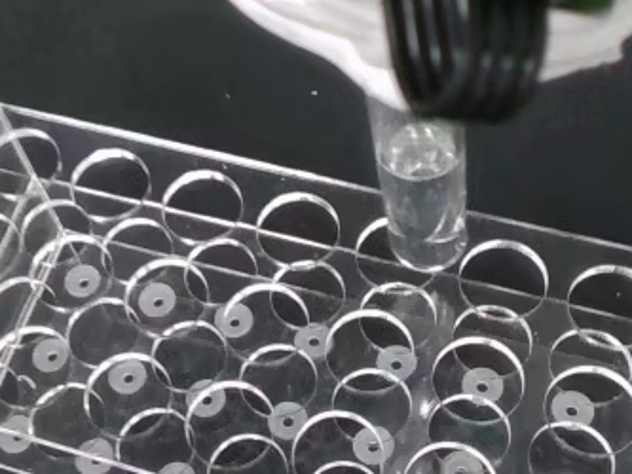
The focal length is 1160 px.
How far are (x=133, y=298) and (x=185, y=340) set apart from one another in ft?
0.063

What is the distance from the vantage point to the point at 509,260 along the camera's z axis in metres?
0.286

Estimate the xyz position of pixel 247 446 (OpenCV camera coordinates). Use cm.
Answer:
(-1.9, 5.7, 31.4)

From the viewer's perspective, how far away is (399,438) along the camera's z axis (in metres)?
0.311

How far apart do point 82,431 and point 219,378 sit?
4.0 centimetres

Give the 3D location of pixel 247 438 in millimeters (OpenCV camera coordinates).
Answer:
(-19, 55, 315)

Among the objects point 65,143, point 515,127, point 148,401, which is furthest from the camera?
point 515,127

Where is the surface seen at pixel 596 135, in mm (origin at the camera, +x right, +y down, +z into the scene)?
(85, -31, 359)

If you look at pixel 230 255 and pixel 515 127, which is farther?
pixel 515 127

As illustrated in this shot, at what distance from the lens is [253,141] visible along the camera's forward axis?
1.192ft

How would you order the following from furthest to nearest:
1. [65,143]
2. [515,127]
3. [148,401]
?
[515,127], [148,401], [65,143]

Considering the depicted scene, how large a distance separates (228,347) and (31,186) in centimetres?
7.2

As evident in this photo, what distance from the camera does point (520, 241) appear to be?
10.56 inches

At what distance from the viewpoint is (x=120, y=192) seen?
1.016ft

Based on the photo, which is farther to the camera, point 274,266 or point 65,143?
point 274,266

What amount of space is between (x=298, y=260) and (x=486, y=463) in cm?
7.6

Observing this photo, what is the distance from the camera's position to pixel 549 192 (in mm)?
350

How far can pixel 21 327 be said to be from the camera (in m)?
0.320

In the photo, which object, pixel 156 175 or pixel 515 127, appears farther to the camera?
pixel 515 127

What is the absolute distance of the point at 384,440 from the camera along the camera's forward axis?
0.311m

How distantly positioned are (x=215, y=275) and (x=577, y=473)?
111mm

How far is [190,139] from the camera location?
0.366m

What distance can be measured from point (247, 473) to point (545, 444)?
79 mm
